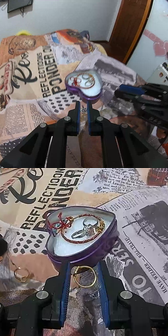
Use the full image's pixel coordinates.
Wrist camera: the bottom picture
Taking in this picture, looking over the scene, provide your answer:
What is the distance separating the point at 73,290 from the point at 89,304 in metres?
0.03

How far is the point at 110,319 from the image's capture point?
0.238 ft

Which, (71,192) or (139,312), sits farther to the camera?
(71,192)

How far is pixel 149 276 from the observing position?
0.549ft

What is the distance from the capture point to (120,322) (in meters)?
0.07

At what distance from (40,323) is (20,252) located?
0.592ft

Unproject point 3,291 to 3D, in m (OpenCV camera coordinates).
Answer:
(-0.103, 0.055, 0.180)

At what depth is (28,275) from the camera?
20.0 cm

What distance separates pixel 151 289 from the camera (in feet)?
0.52

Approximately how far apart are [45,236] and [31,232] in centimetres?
3.2

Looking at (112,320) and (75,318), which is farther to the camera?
(75,318)

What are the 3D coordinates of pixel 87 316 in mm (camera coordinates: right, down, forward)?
(4, 71, 159)

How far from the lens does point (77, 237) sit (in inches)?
7.89

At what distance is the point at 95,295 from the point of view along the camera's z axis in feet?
0.56

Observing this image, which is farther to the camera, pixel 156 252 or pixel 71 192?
pixel 71 192

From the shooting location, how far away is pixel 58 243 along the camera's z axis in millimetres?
196

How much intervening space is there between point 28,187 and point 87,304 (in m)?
0.30
